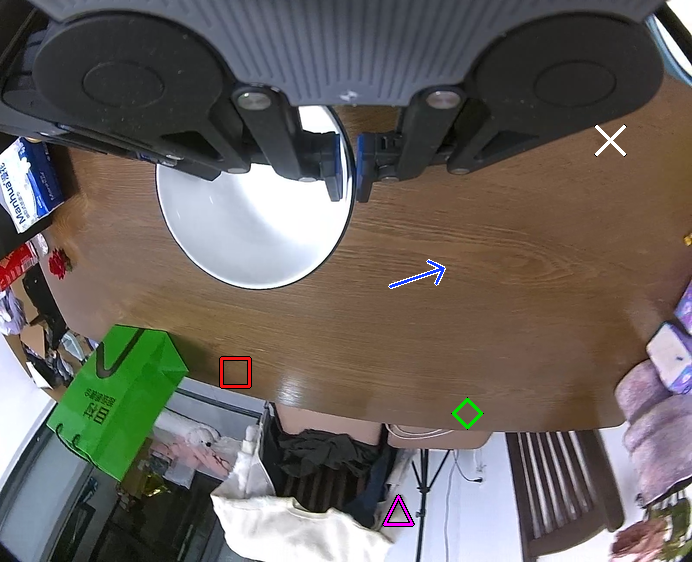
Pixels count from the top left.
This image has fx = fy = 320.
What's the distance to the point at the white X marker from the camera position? Somewhere near 235 millimetres.
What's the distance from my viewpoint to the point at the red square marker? Somewhere near 532 millimetres.
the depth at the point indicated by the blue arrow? Roughly 354 millimetres.
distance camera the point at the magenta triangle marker The depth is 924 millimetres.
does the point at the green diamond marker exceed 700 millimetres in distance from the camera no
